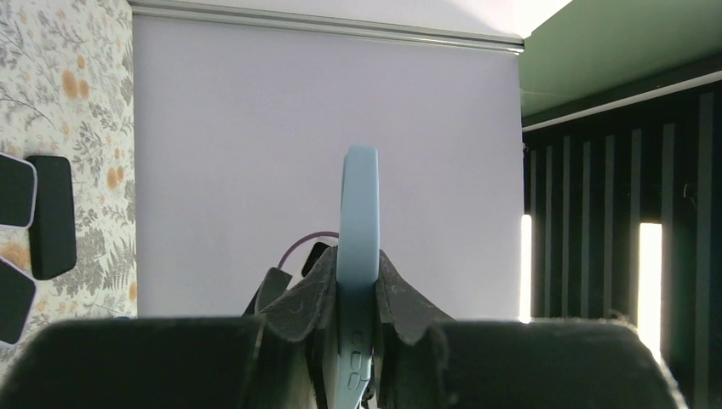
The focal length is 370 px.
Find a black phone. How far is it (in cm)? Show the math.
Position in the image: (19, 176)
Edge pixels: (18, 158), (18, 227)
Span in pixels = 227 - 158 = 69 px
Actual span ≈ 7.4 cm
Depth = focal length × actual span / span in pixels = 370 × 7.4 / 69 = 39.7 cm
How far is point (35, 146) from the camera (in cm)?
43.6
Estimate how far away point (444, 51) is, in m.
0.935
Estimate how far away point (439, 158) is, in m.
0.932
